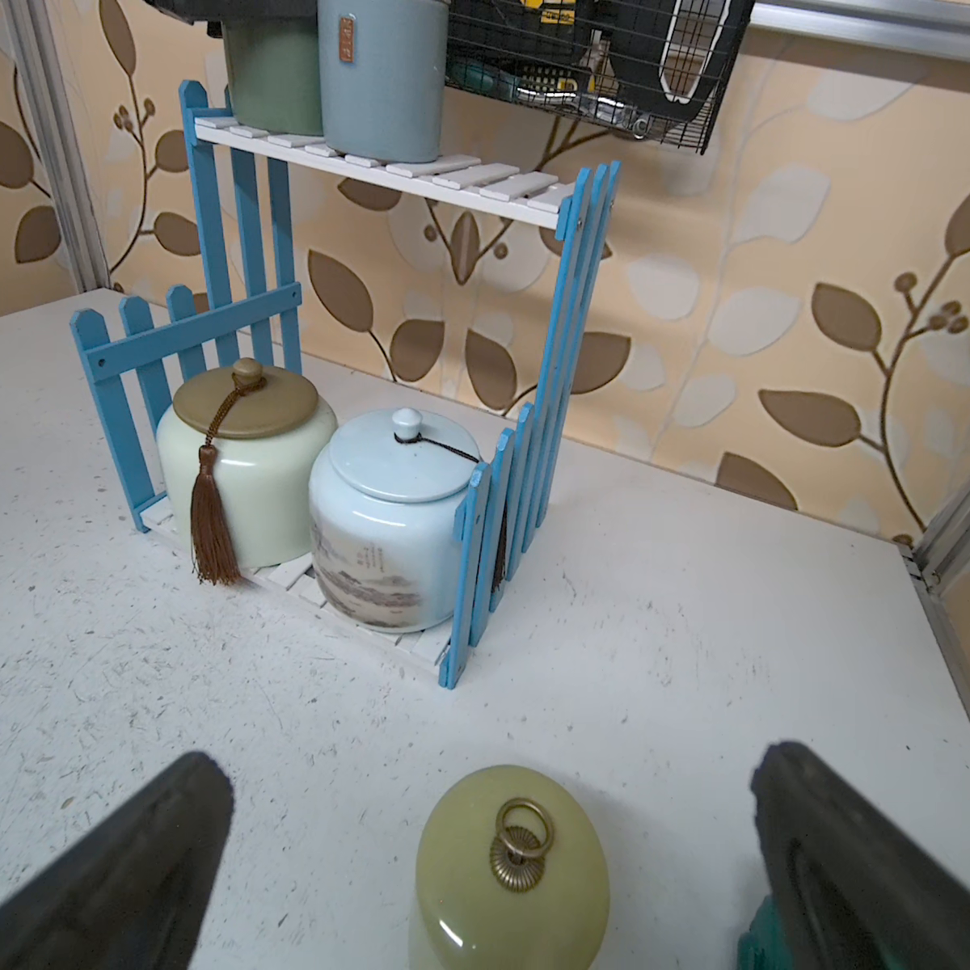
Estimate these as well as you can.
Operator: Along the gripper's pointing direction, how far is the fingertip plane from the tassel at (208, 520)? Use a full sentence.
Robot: Depth-wise, along the approach, the tassel at (208, 520) lies in front of the fingers by 25.0 centimeters.
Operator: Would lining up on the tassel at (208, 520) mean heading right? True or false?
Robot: False
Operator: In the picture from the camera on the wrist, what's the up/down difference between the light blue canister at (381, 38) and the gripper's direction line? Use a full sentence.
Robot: To line the gripper up with the light blue canister at (381, 38) in its own frame, it must move 15.7 centimeters up.
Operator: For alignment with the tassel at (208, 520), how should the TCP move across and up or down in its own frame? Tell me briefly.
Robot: Move 18.8 centimeters left and 10.1 centimeters down.
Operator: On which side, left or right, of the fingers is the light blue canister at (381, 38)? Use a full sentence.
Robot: The light blue canister at (381, 38) is positioned to the gripper's left.
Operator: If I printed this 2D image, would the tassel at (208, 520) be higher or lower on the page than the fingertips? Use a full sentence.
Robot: In the 2D image, the tassel at (208, 520) appears higher than the fingertips.
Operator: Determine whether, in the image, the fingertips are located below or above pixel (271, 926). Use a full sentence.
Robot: The fingertips appear above pixel (271, 926) in the image.
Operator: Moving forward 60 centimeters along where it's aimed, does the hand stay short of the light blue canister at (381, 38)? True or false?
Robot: False
